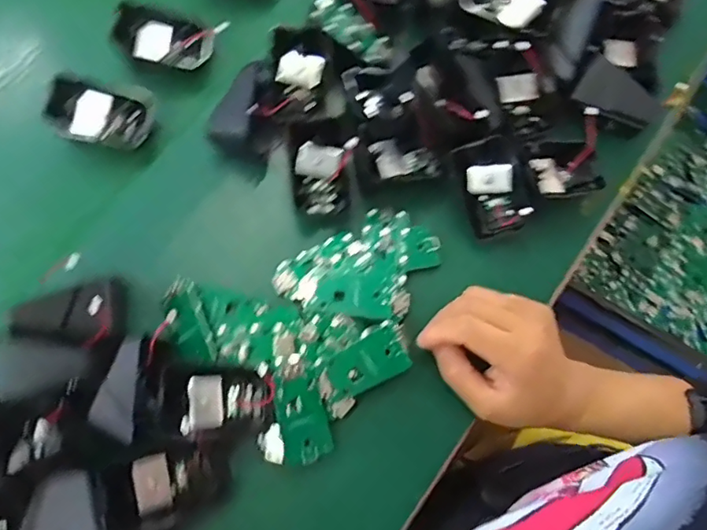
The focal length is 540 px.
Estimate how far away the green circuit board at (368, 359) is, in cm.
35.6
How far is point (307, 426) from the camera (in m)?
0.345
